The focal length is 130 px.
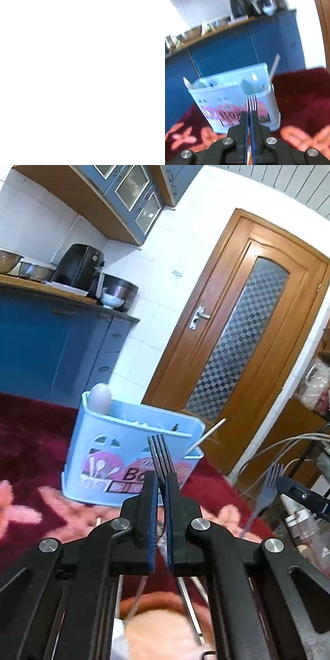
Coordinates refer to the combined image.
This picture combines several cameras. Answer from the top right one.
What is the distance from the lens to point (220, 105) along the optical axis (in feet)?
0.94

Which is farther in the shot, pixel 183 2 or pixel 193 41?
pixel 183 2

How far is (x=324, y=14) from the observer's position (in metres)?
1.10

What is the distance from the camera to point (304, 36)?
1442mm

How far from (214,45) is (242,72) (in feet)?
1.88

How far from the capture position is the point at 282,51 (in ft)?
4.17

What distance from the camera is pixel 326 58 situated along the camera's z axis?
136.1 centimetres

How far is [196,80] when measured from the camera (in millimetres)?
766

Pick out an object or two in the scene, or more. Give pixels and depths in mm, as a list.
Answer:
- box (234, 101): 273 mm

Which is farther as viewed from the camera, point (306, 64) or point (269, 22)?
point (306, 64)

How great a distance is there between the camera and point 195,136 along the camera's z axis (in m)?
0.35

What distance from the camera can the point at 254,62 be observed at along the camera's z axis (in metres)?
1.04

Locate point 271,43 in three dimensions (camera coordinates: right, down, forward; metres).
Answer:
(0.215, -0.350, 1.146)

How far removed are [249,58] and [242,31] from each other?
207 millimetres

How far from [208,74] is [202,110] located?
52.0cm

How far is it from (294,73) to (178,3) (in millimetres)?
1222

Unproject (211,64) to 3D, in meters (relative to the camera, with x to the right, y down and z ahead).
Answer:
(-0.226, -0.115, 0.813)

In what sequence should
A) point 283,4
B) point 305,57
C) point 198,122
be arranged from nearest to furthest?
point 198,122, point 283,4, point 305,57
